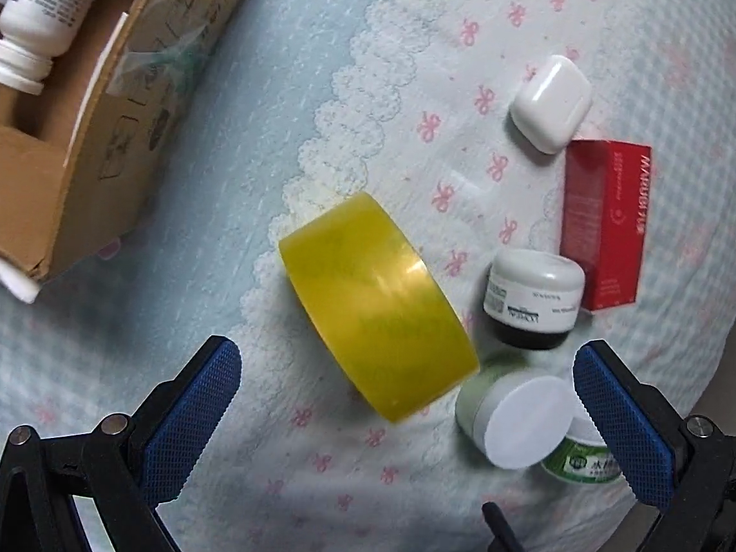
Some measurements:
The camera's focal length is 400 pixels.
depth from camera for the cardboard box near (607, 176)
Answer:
roughly 8.0 inches
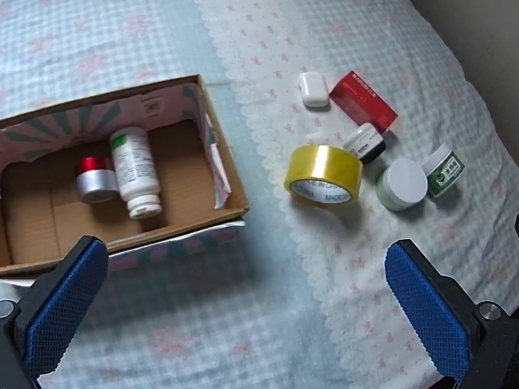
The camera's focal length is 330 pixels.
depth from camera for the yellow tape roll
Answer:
roughly 14.2 inches
